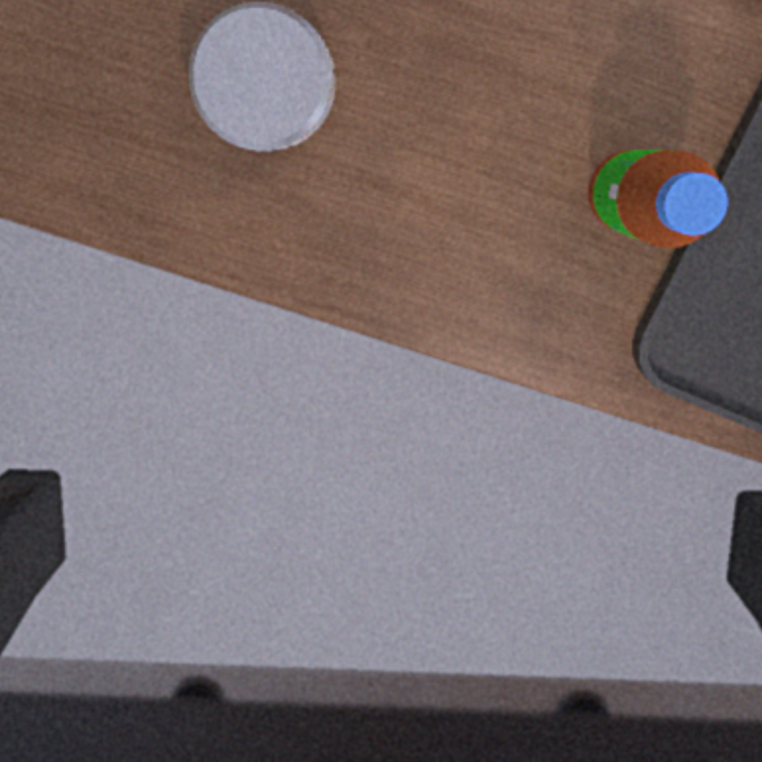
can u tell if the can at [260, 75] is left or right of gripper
Left
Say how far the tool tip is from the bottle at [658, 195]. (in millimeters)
304 mm
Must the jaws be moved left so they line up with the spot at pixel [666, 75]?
No
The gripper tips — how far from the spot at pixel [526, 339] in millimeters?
391 mm
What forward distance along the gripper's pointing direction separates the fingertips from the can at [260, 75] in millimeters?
343 mm
